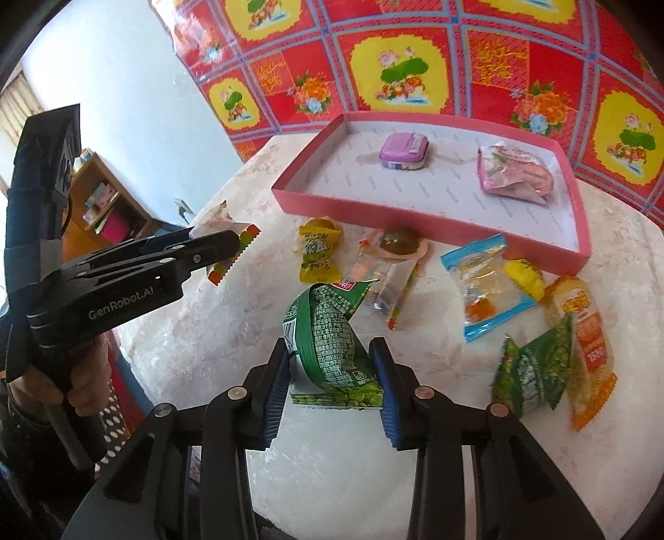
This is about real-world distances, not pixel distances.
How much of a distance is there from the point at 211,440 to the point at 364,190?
236mm

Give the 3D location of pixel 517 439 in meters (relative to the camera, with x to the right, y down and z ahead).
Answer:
(0.054, 0.048, 0.048)

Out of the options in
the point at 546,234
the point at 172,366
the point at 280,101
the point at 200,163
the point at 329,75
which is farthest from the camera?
the point at 200,163

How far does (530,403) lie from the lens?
0.299ft

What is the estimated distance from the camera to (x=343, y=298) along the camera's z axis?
108mm

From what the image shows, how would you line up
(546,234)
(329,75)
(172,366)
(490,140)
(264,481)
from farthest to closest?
1. (329,75)
2. (490,140)
3. (172,366)
4. (546,234)
5. (264,481)

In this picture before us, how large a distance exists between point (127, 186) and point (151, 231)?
407 millimetres

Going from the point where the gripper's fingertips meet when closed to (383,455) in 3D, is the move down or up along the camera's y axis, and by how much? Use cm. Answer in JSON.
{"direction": "down", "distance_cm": 6.8}

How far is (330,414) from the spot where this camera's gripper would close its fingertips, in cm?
5.1

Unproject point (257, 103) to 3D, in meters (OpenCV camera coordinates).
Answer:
(-0.125, -0.287, 0.334)

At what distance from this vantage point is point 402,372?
8.8 centimetres

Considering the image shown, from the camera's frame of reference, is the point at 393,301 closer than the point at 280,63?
Yes

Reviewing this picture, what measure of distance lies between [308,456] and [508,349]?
0.13 meters

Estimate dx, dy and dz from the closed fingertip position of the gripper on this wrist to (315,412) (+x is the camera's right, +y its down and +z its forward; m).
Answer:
(-0.012, 0.049, 0.017)

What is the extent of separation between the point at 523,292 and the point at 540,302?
0.089 ft

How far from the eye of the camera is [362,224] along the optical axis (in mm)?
212

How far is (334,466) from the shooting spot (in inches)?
4.89

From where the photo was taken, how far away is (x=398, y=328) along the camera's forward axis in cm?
16.1

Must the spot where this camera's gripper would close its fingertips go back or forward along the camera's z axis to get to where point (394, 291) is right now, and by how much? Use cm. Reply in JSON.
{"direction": "forward", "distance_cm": 3.2}

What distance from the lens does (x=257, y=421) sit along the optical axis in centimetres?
6.7

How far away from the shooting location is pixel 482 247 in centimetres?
14.9

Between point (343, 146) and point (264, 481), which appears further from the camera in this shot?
point (343, 146)

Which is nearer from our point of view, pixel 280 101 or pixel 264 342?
pixel 264 342

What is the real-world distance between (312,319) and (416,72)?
28.5 cm

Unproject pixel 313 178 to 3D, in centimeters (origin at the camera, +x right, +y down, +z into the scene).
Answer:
(-2.2, -11.2, 27.2)

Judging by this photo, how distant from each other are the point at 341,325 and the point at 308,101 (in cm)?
34.1

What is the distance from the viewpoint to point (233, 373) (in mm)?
176
